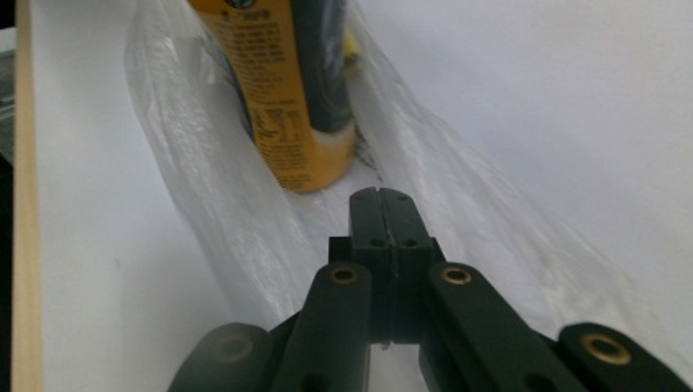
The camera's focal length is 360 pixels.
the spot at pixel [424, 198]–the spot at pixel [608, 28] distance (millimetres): 209
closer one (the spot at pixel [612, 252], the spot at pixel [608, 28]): spot at pixel [612, 252]
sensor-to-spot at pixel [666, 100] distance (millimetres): 226
